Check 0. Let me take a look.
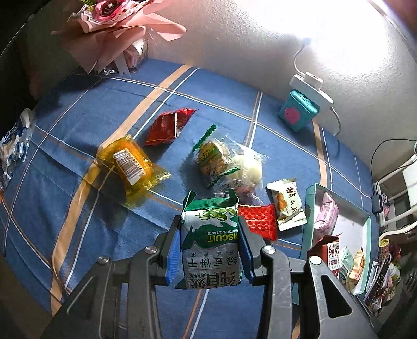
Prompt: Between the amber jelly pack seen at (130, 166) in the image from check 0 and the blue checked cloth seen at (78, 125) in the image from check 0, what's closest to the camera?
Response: Looks like the amber jelly pack.

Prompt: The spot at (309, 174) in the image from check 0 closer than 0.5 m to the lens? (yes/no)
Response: yes

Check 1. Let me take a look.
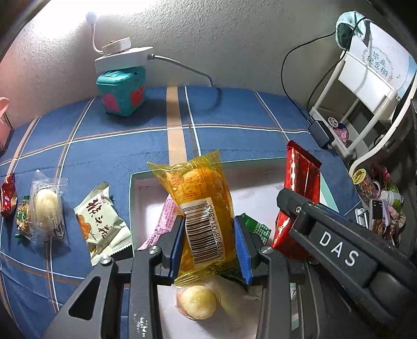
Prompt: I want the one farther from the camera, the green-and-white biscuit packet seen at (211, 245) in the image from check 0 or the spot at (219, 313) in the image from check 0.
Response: The spot at (219, 313) in the image from check 0.

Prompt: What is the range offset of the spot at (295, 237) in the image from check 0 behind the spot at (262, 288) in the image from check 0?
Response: 0.046 m.

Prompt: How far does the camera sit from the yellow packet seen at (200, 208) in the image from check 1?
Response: I'd say 0.103 m.

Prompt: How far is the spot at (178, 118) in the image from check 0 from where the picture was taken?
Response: 0.241 m or so.

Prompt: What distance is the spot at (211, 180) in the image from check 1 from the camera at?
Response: Roughly 0.114 m.

